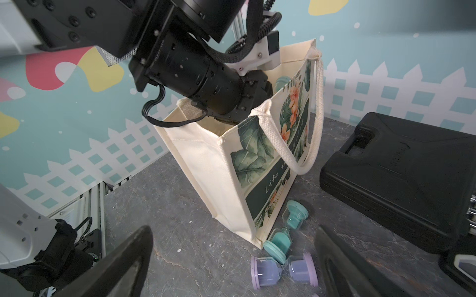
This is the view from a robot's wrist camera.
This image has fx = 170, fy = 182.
Please indicate whether the robot's gripper is to the left or right of the table purple hourglass located at (283, 269) in the image.
Answer: left
Does the table teal hourglass located at (285, 232) show up to the right of the hand in the frame? Reply YES or NO.
Answer: YES.
Is 9.2 in forward too short, in the sense that the gripper's fingertips would stop short of the table purple hourglass located at (283, 269)? Reply YES or NO.
Answer: NO.
Determine whether a 4 in forward translation of the gripper leaves the fingertips short of the point level with the table teal hourglass located at (285, 232). Reply YES or NO.
Answer: YES.
